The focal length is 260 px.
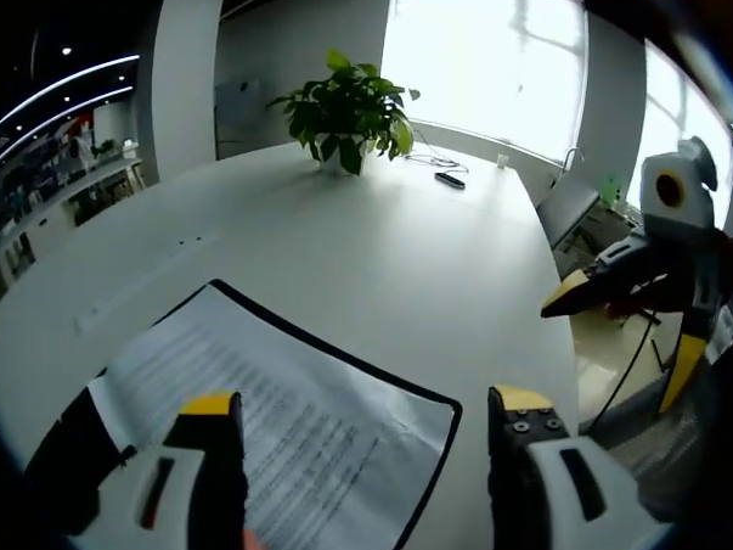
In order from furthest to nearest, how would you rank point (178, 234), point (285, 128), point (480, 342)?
point (285, 128) > point (178, 234) > point (480, 342)

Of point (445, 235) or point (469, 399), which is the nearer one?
point (469, 399)

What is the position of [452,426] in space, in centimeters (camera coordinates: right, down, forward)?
(7.2, 12.6, 17.9)

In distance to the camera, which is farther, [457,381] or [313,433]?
[457,381]

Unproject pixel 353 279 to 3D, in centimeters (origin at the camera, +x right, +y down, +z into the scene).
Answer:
(-1.7, 0.5, 32.4)

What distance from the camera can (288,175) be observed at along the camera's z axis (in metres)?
0.67

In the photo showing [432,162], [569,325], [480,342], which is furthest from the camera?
[432,162]

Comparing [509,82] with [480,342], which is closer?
[480,342]

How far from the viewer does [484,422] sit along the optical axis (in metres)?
0.18

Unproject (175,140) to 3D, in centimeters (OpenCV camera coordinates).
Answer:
(-188.1, -133.4, 174.5)

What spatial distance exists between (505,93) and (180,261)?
2405 millimetres

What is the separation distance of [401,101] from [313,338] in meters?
0.68

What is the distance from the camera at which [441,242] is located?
42.7 centimetres

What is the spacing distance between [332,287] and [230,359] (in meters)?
0.15

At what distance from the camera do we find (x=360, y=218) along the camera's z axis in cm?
47.2

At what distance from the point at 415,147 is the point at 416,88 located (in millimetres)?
1048

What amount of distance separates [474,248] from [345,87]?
51.4 cm

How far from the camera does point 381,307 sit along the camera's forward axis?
290mm

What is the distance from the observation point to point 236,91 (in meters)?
2.24

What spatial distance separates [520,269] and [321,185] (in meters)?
0.49

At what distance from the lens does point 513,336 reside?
26.5 centimetres

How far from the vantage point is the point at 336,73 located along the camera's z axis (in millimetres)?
524

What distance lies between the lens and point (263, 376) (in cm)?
19.3
